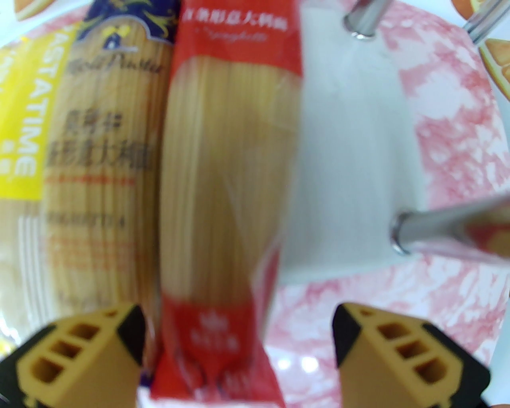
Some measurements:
Input: Please estimate the fingertips' distance from the red pack at (226, 159).
A: 110 millimetres
B: 66 millimetres
Output: B
